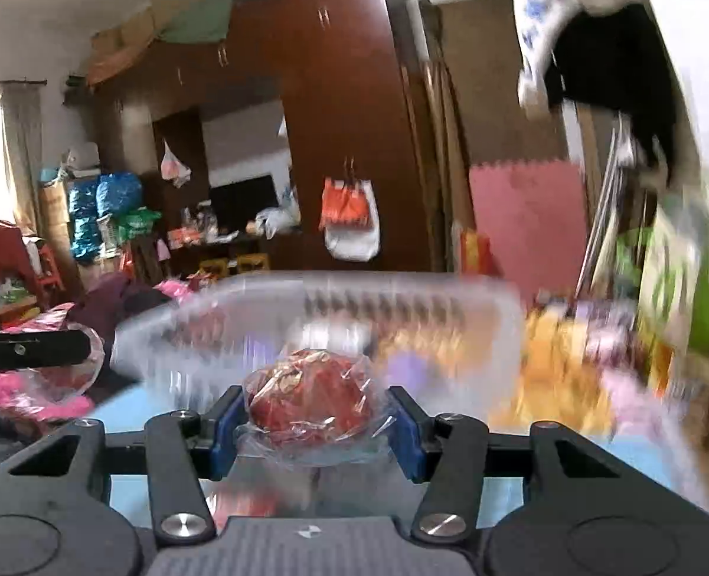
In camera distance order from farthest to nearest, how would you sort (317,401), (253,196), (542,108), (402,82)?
1. (253,196)
2. (402,82)
3. (542,108)
4. (317,401)

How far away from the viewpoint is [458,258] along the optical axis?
2542 mm

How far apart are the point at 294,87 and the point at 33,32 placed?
2869 mm

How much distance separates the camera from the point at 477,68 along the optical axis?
2520 millimetres

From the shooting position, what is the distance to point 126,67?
114.95 inches

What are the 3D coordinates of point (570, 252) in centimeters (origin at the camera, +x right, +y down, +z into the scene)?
(134.0, -22.0, 248.4)

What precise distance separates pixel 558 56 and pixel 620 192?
2.460 feet

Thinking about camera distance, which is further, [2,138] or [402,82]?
[2,138]

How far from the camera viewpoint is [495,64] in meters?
2.47

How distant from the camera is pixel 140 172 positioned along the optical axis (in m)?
3.13

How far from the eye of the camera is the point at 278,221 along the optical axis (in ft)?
9.23

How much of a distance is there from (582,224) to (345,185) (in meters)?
1.47

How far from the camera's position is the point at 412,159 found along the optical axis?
234.7 cm

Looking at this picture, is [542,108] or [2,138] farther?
[2,138]

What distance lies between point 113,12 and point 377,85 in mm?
2903

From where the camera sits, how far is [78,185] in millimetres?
2973

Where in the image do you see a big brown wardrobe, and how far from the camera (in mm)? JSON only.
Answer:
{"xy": [352, 121], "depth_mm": 2415}

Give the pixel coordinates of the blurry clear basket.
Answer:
[381, 303]

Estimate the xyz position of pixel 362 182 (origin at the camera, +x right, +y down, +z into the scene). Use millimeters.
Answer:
(48, -607, 2479)
